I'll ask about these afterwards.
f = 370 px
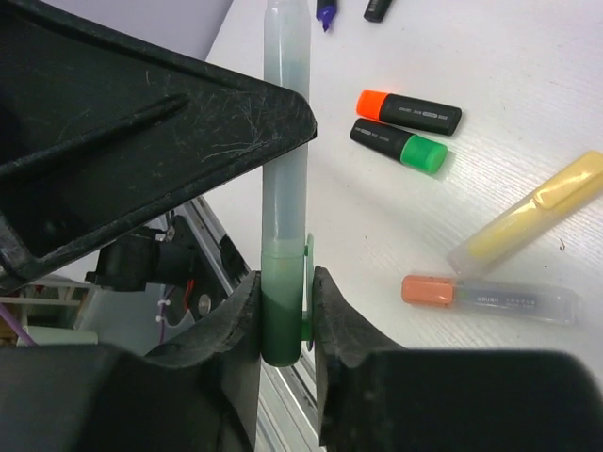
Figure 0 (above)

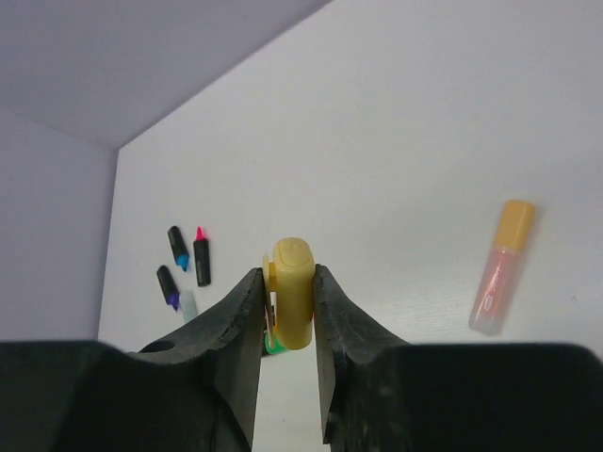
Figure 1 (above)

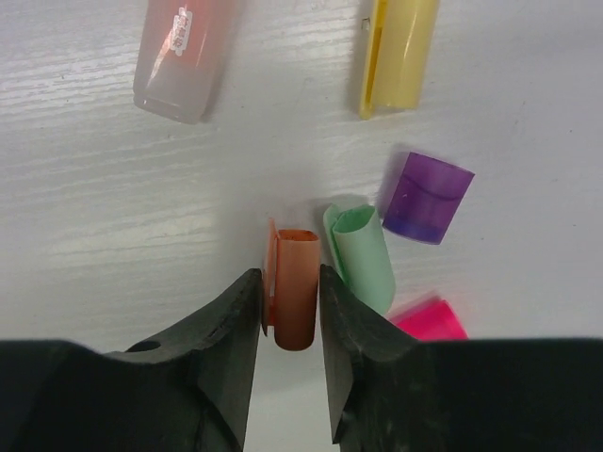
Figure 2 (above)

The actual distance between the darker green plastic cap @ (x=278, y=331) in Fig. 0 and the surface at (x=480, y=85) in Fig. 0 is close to 276 mm.
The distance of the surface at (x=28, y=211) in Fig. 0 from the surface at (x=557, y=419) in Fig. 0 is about 110 mm.
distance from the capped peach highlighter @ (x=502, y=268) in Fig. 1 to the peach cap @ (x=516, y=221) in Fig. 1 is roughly 41 mm
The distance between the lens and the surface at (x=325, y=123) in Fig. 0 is 419 mm.
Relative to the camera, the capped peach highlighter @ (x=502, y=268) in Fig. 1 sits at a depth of 306 mm.
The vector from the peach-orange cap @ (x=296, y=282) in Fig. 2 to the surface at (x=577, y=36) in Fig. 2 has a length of 134 mm.
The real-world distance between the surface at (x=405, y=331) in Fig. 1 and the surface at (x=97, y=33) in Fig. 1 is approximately 633 mm.
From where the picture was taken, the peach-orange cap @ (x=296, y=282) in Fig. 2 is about 124 mm away.
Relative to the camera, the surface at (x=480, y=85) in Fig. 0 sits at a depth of 298 mm.
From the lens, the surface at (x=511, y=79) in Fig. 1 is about 349 mm away.
